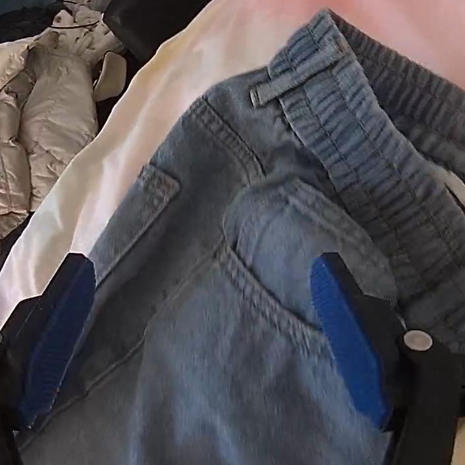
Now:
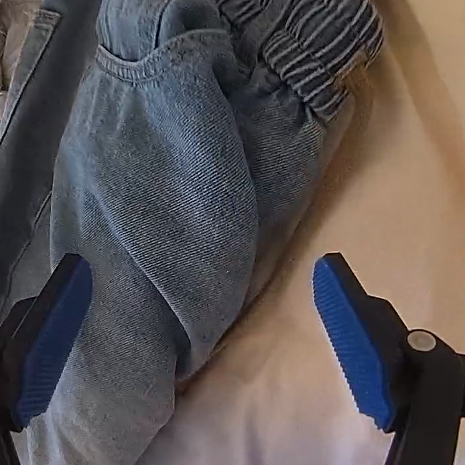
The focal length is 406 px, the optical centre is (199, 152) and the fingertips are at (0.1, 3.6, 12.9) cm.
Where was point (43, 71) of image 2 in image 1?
[147, 244]
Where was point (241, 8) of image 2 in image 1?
[405, 281]
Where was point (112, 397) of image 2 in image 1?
out of view
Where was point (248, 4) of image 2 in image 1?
[413, 279]
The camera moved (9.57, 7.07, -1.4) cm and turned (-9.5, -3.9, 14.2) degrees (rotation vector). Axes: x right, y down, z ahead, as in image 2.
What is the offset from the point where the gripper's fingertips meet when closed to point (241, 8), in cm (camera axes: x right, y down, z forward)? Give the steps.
Match in image 1: (405, 281)
Lens distortion: too large to triangulate
Estimated depth ≈ 16.3 cm
Right of the camera ≈ 1.7 cm
Down from the camera ≈ -6.0 cm
Offset = (right, down, depth) − fingertips = (1.7, -6.0, 16.3) − (0.1, 3.6, 12.9) = (1.6, -9.6, 3.4) cm
Between the fingers? no
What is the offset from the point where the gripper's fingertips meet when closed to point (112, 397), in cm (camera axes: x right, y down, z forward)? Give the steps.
Match in image 1: out of view, so can't triangulate
Estimated depth ≈ 16.3 cm
Right of the camera ≈ -4.1 cm
Down from the camera ≈ 11.6 cm
Offset = (right, down, depth) − fingertips = (-4.1, 11.6, 16.3) − (0.1, 3.6, 12.9) = (-4.2, 8.0, 3.4) cm
Between the fingers? no
